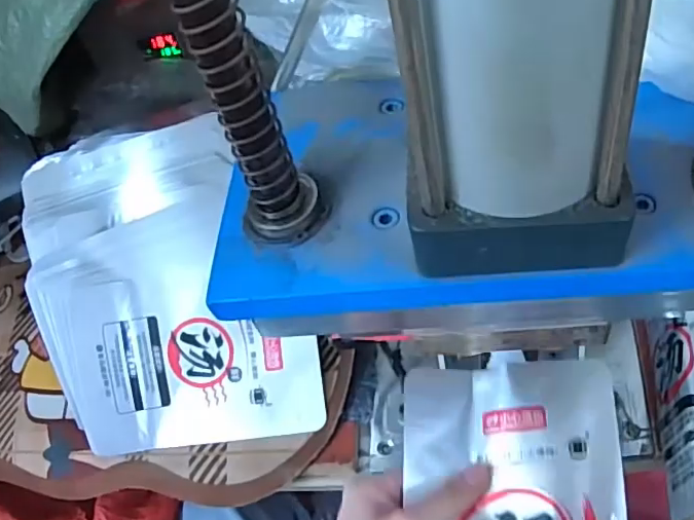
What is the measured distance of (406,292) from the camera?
0.22 meters

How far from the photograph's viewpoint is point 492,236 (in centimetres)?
19.8

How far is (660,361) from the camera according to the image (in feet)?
1.26

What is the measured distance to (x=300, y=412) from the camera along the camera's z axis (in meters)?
0.44

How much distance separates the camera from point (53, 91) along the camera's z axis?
597mm

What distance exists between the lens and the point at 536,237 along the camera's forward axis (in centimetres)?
19.8

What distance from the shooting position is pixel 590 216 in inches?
7.51

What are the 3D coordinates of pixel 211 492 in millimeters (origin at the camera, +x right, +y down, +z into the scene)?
(-104, 166, 435)

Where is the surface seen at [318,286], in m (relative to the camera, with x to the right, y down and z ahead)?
(-0.010, 0.009, 0.228)

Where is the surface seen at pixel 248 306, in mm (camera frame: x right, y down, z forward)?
(-37, 17, 232)

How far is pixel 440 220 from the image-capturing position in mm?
198

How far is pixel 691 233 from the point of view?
0.678ft
